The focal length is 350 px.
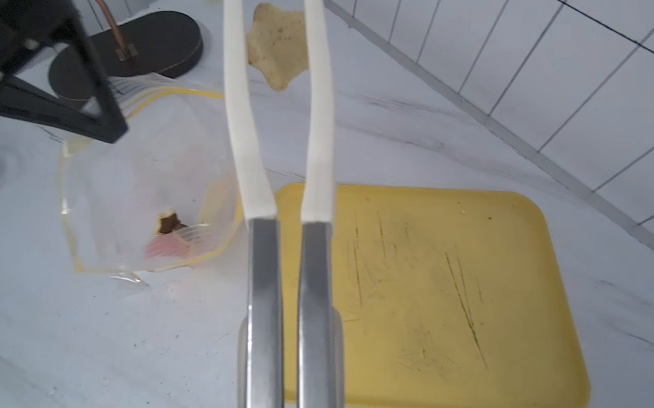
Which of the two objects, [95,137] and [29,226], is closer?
[95,137]

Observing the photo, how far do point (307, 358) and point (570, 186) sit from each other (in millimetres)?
491

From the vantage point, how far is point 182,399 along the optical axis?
297 millimetres

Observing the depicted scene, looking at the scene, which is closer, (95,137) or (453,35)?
(95,137)

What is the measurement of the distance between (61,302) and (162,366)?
125 millimetres

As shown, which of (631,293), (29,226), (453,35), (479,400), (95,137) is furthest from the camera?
(453,35)

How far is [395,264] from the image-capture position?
1.259ft

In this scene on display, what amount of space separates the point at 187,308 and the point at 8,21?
26.5 cm

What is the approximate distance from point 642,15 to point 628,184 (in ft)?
0.530

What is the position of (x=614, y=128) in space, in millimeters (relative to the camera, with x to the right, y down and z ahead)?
(302, -72, 411)

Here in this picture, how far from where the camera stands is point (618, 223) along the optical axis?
439 millimetres

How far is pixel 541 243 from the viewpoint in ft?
1.359

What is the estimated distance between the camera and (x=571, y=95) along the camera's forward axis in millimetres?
424

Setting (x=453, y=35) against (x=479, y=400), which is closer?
(x=479, y=400)

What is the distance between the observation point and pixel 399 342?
13.51 inches

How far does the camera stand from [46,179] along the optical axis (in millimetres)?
390

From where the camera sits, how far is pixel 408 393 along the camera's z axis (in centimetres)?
32.1

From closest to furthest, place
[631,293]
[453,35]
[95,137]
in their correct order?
1. [95,137]
2. [631,293]
3. [453,35]

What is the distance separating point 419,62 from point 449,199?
8.20 inches

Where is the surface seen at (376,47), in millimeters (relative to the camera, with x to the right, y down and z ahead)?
(71, -220, 562)

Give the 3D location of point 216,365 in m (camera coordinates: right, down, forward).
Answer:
(-0.107, 0.145, 0.314)

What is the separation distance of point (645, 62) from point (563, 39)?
0.238ft

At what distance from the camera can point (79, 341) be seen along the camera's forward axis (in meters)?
0.308
